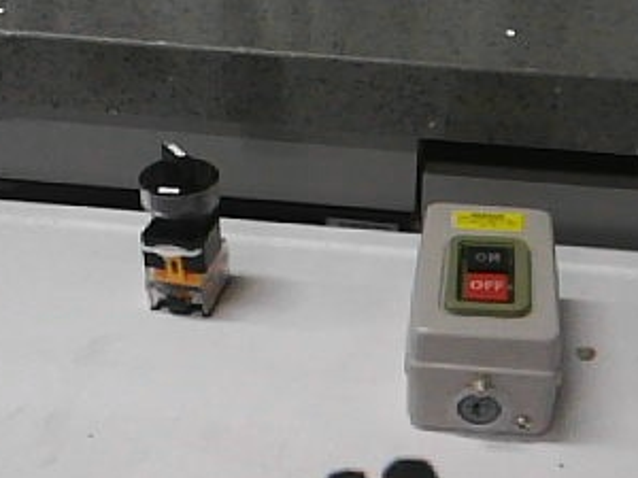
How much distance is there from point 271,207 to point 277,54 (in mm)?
95

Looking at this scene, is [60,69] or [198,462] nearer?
[198,462]

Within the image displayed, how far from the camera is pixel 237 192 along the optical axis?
0.563 metres

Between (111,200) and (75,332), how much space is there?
4.60 inches

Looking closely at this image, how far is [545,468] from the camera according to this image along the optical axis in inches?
15.58

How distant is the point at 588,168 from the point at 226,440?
0.235 m

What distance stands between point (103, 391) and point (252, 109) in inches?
6.30

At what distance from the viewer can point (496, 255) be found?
0.426 meters

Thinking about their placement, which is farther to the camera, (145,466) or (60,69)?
(60,69)

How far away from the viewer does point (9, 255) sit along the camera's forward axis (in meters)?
0.528

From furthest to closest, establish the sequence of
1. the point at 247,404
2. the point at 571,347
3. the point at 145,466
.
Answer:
the point at 571,347 > the point at 247,404 > the point at 145,466

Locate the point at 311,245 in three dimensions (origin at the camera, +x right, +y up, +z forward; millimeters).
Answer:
(-4, -3, 538)

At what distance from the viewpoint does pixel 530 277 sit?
1.362ft

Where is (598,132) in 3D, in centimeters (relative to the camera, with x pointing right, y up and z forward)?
(13.3, 5.0, 49.2)

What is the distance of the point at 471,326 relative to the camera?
1.280 ft

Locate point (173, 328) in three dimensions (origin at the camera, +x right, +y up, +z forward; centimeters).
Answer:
(-6.6, -4.0, 47.5)

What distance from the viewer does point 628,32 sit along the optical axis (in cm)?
53.1

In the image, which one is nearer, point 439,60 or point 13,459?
point 13,459

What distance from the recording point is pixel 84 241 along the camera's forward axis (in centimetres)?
54.0

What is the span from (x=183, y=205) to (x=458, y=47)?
0.524ft

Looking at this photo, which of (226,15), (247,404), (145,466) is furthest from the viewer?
(226,15)

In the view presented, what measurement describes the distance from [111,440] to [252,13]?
0.245 m

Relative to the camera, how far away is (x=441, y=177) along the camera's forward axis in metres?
0.539
